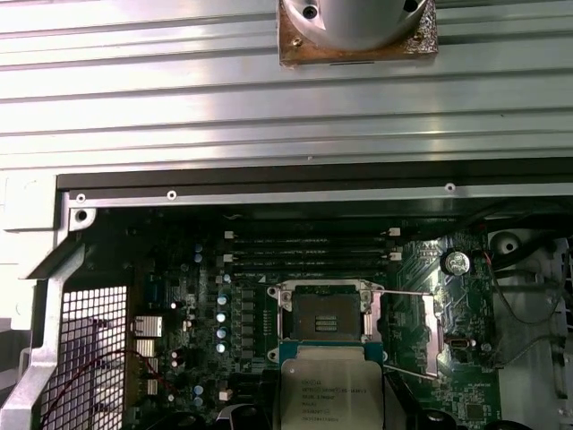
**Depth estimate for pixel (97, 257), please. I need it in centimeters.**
~21.8 cm.

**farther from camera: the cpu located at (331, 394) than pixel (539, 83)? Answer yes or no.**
No.

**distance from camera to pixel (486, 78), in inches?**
~13.5 in.

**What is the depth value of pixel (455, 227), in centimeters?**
~31.0 cm.

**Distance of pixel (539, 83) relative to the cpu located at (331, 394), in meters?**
~0.362 m.

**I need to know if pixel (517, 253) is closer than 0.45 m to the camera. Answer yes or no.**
Yes.

